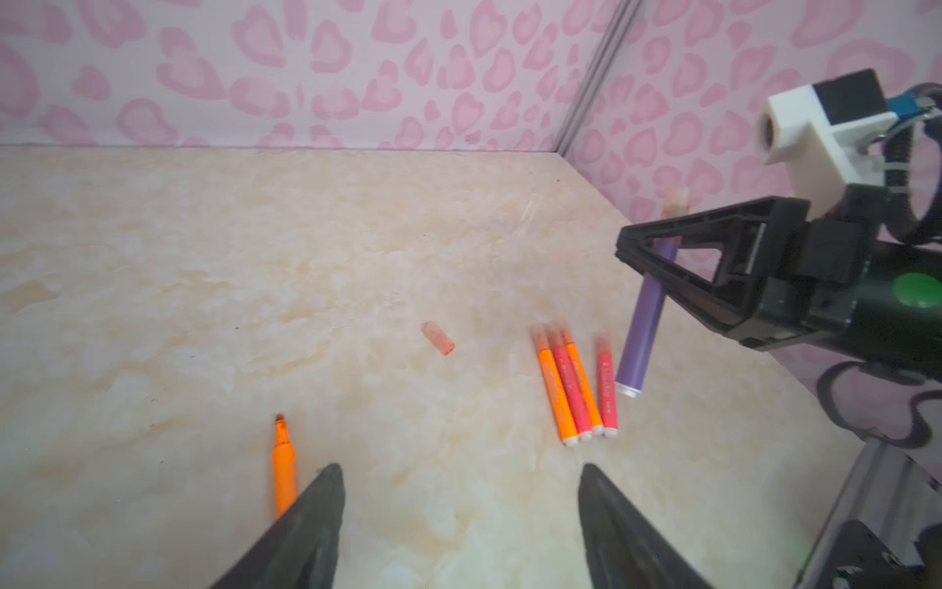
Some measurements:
[request] To centre the purple pen seen at <636, 354> in the photo, should the purple pen seen at <636, 354> be slid left or right, as seen from the camera?
[reply] Left.
[request] Nudging the purple pen seen at <636, 354> sideways with fingers on its right side in the camera's view: away from the gripper or toward the gripper?
[reply] Toward the gripper.
[request] With only the camera's flash as light, would the purple pen seen at <636, 354> receive less flash light than the slim orange marker pen seen at <561, 324>?
[reply] No.
